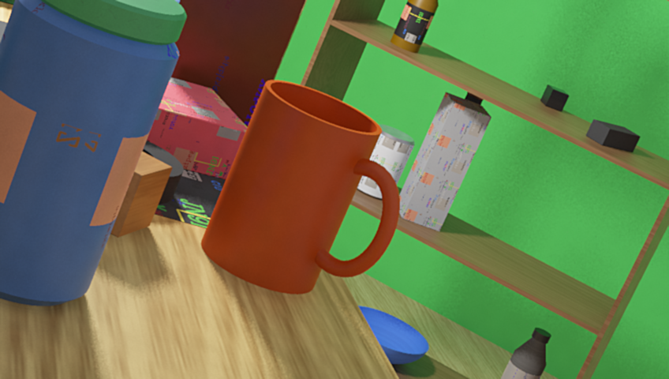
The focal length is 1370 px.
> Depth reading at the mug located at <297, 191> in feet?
2.5ft.
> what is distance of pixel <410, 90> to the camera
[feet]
11.3ft.
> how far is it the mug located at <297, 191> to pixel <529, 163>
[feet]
8.7ft.
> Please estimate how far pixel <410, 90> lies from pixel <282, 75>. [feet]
1.2ft.
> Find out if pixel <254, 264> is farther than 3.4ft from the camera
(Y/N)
N.
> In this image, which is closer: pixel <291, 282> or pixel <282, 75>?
Pixel <291, 282>.
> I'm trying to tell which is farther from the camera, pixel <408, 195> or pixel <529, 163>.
Pixel <529, 163>.
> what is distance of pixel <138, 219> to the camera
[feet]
2.6ft.
